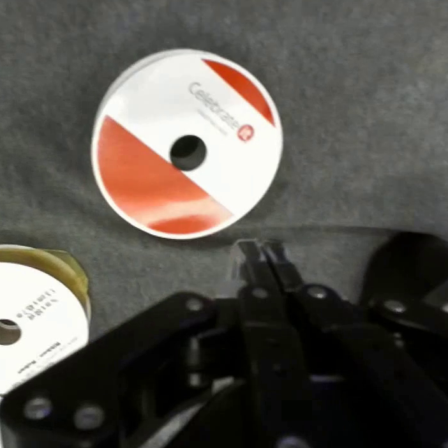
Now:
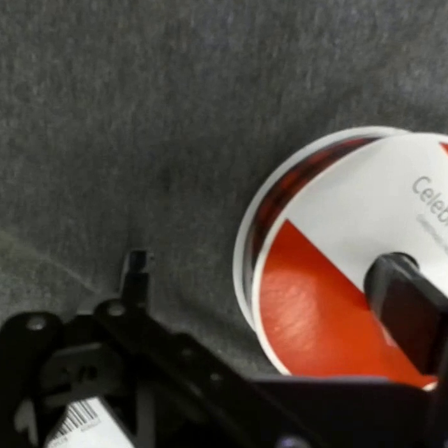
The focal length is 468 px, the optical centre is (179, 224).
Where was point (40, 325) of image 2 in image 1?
on the gripper
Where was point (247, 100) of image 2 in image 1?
[55, 84]
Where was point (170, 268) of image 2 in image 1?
[36, 197]
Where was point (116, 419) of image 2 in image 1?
on the gripper
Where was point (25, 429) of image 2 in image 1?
on the gripper
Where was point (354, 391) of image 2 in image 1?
on the gripper
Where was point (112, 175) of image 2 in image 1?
out of view
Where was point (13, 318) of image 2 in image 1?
on the gripper
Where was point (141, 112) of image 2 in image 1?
out of view
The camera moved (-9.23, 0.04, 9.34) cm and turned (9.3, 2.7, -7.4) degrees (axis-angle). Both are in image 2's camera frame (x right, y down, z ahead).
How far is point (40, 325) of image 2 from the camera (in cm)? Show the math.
In image 1: it moves with the camera, so can't triangulate
Depth by eye: about 10.9 cm
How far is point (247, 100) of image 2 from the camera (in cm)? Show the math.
In image 1: (55, 84)
Lens distortion: small
Without the rotation = (55, 84) rotated by (-9.3, -2.7, 7.4) degrees = (50, 147)
Parallax in x = 50 - 247 = -197 px
Pixels from centre = 50 - 179 = -129 px
Depth = (focal length * move right - pixels from centre * move ahead) / parallax = (468 * (-9.23) - (-129) * 9.34) / (-197) = (-4319.64 - (-1204.86)) / (-197) = -3114.78 / (-197) = 15.8 cm
